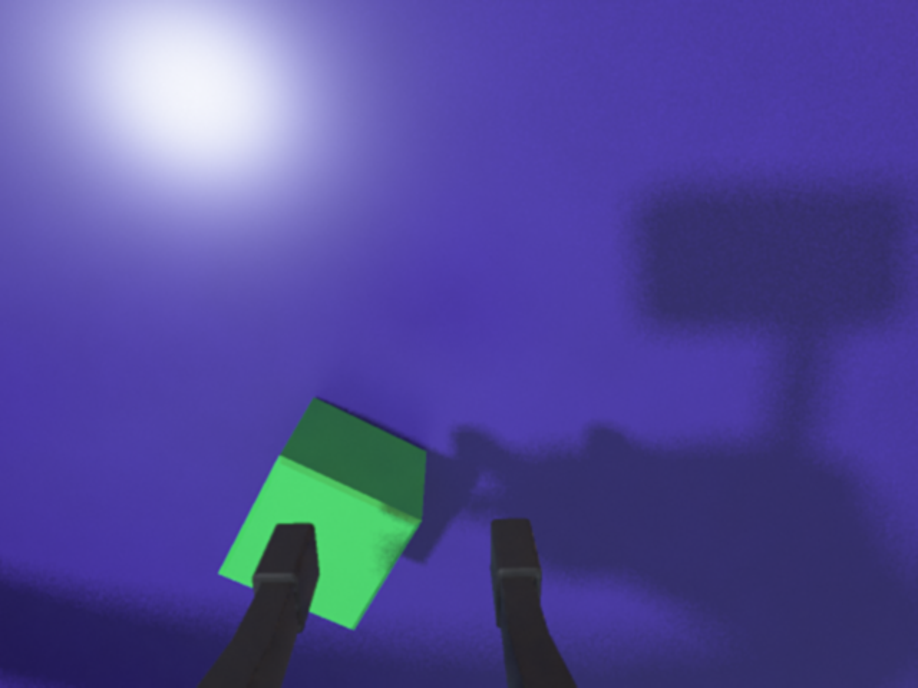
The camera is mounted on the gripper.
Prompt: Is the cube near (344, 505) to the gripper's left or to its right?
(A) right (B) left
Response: (B)

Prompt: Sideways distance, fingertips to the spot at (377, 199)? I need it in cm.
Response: 1.2 centimetres to the left.

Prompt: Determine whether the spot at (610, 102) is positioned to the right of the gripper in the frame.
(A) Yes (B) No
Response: (A)

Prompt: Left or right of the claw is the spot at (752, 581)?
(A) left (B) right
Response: (B)

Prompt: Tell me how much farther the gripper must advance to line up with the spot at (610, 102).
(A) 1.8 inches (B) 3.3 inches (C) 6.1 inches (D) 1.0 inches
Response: (B)

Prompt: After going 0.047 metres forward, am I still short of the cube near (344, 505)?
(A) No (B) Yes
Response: (A)

